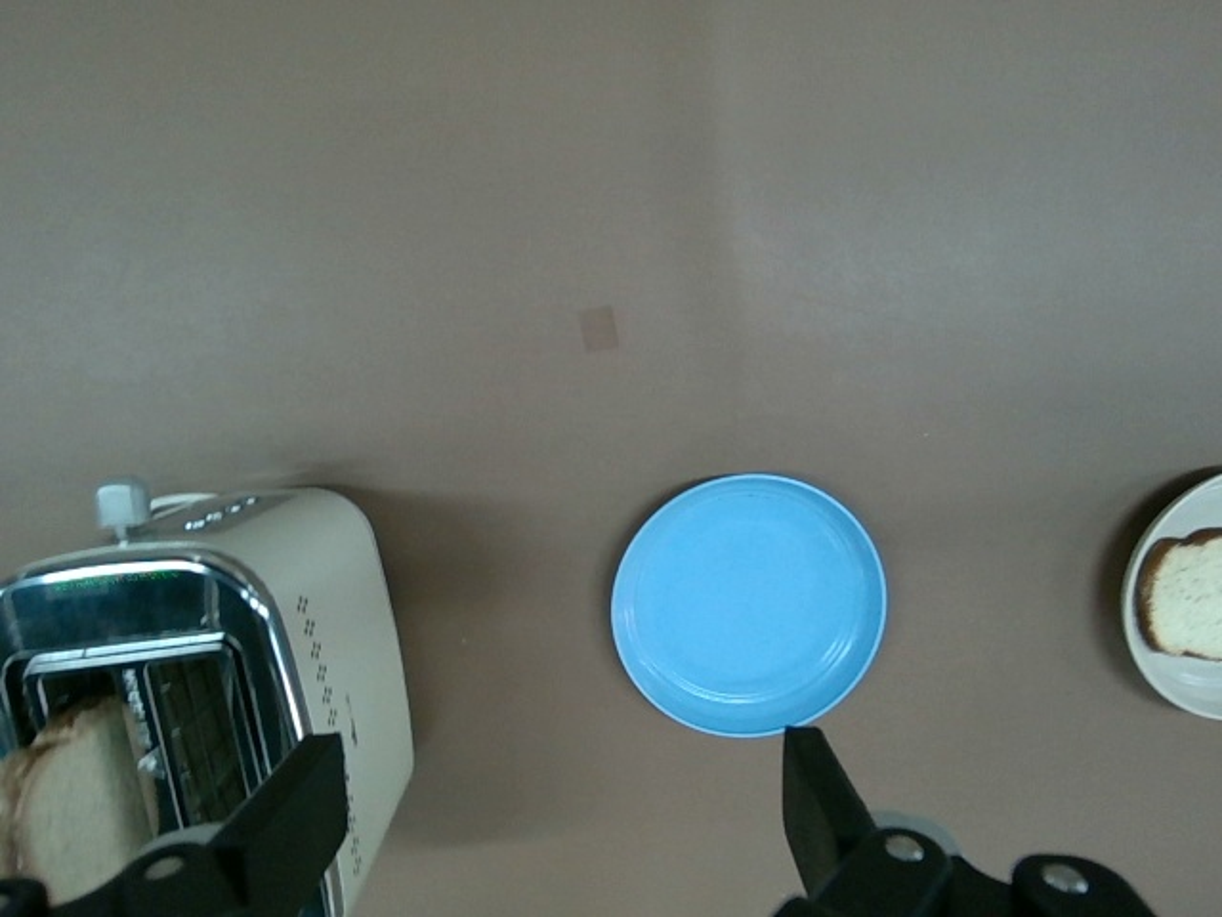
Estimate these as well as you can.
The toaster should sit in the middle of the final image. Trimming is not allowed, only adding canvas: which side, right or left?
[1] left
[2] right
1
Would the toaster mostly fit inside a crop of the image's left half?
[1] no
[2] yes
2
